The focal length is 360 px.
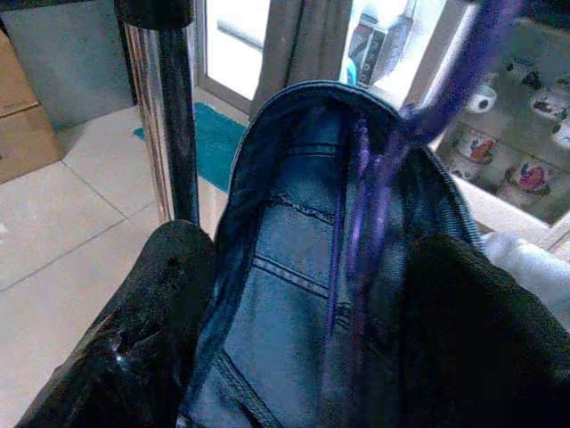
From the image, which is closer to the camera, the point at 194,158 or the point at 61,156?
the point at 194,158

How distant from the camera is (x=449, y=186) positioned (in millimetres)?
109

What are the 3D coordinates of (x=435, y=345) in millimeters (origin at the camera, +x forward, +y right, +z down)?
(85, 36, 32)

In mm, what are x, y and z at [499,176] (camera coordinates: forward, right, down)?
(716, 430, -66)

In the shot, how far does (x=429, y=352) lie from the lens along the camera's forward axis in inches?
3.44

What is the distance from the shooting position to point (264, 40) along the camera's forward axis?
1.050m

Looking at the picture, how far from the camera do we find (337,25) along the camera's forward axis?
36.57 inches

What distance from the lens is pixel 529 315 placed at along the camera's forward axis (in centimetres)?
6.5

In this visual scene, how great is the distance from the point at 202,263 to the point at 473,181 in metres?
0.775

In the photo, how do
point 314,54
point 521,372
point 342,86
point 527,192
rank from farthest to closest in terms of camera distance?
1. point 314,54
2. point 527,192
3. point 342,86
4. point 521,372

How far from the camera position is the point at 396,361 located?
10.0cm

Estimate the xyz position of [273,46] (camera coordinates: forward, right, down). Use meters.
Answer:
(1.033, -0.030, -0.469)

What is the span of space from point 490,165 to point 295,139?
0.683 metres

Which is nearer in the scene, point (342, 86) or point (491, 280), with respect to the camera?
point (491, 280)

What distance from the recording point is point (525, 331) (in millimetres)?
64

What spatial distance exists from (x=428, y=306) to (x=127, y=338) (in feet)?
0.227

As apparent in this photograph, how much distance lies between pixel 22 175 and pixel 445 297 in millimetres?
1381

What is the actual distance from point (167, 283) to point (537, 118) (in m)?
0.817

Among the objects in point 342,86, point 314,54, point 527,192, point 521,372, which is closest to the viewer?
point 521,372

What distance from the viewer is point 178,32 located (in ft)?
0.420

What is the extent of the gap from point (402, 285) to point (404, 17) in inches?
41.91

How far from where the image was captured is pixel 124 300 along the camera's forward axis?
0.217 feet

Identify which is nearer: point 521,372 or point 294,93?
point 521,372
